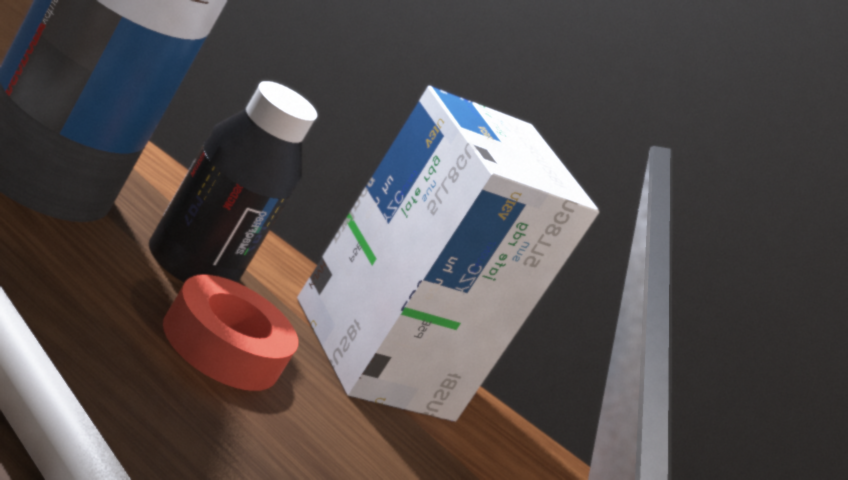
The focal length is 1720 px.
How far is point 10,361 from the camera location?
63.4 cm

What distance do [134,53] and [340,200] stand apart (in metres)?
0.411

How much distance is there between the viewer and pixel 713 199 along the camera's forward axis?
1.076 m

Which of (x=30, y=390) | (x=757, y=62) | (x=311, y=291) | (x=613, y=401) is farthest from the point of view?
(x=757, y=62)

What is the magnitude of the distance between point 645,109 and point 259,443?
1.457 ft

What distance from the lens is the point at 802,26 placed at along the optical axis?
1.036 metres

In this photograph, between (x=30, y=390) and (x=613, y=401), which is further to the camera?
(x=30, y=390)

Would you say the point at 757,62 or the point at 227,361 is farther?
the point at 757,62

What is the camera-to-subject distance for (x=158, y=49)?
761 millimetres

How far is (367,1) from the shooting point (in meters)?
1.123

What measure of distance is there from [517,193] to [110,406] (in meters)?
0.204

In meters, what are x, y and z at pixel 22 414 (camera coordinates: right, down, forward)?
(-0.145, 0.063, 0.622)

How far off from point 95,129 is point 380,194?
138 mm

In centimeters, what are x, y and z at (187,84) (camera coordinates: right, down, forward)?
(-16.2, -10.7, 117.8)

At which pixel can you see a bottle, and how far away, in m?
(235,188), 0.787 m

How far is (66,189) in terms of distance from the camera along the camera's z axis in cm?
78.5

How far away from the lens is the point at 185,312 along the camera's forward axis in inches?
29.46

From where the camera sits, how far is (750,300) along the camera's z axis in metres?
1.082
